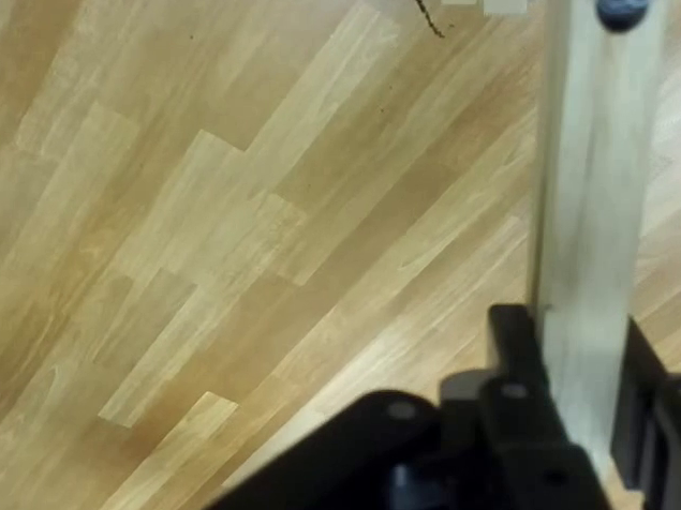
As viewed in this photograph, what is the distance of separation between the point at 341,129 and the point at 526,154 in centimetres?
10.1

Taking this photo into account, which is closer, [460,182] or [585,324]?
[585,324]

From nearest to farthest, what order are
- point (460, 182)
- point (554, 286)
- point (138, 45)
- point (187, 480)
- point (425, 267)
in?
point (554, 286)
point (138, 45)
point (460, 182)
point (425, 267)
point (187, 480)

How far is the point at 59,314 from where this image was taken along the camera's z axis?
0.532 m

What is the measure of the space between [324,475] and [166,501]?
0.609m

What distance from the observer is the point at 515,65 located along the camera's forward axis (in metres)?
0.389

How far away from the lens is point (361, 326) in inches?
20.38

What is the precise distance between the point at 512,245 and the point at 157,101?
0.215 m

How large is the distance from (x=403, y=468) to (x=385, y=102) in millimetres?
317

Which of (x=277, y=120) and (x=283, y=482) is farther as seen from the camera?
(x=277, y=120)

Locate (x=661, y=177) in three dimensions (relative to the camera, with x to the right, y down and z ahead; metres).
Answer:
(0.181, -0.044, 0.429)

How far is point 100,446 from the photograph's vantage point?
0.624 meters

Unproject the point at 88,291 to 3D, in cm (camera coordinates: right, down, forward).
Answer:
(-15.7, 2.4, 51.7)

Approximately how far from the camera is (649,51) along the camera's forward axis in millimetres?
119

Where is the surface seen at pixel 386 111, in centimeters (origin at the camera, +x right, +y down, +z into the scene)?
(2.5, -7.5, 41.3)

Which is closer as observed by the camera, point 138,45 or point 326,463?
point 326,463

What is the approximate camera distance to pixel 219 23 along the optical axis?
1.284 ft

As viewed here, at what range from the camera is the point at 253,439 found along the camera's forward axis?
23.83 inches

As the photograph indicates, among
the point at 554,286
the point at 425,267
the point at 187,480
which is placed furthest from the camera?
the point at 187,480

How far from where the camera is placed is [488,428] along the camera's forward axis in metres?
0.114

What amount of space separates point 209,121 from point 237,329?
0.157 m

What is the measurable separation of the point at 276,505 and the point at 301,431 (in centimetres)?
50.7

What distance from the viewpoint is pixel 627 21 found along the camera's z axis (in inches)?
4.60
